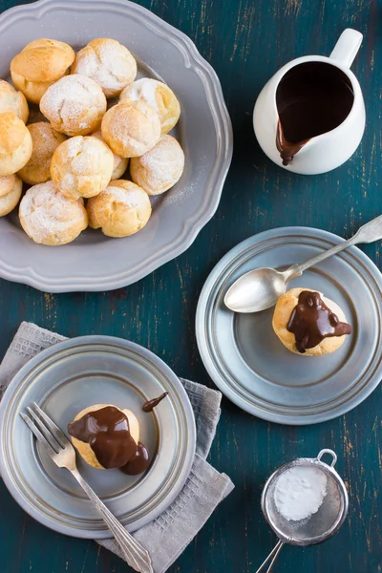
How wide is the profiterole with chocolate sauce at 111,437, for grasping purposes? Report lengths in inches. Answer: About 2.5 inches.
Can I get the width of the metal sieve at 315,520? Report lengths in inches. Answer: About 2.7 inches.
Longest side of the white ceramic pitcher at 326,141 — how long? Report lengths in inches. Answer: About 4.6 inches.
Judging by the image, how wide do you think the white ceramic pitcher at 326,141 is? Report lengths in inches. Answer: About 3.3 inches.
